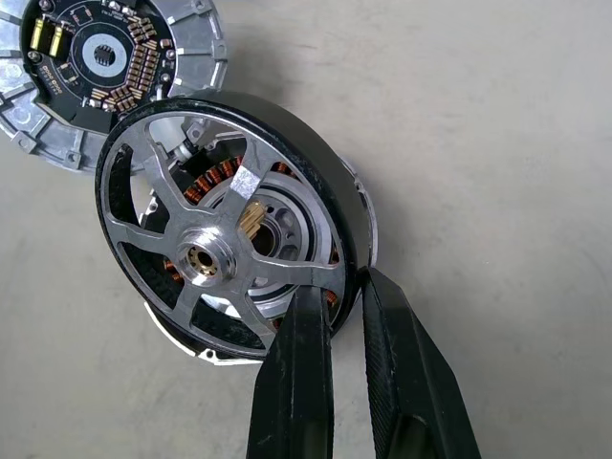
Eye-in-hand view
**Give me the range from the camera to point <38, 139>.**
13.6 cm

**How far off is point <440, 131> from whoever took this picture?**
16.7 cm

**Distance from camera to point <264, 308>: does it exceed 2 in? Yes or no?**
Yes

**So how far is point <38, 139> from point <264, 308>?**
10.4 cm

